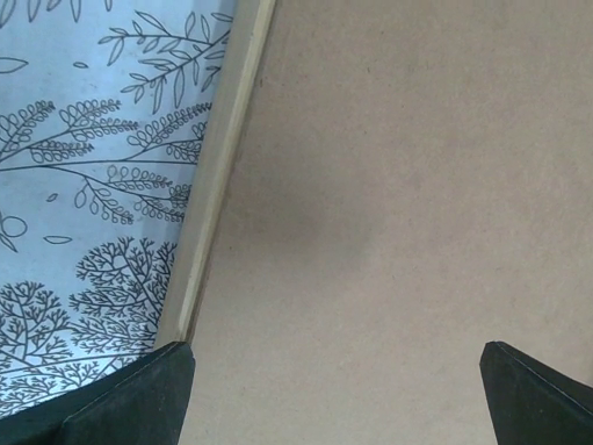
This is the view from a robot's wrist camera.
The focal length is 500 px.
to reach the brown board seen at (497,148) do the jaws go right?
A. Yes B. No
A.
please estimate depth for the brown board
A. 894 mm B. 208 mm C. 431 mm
B.
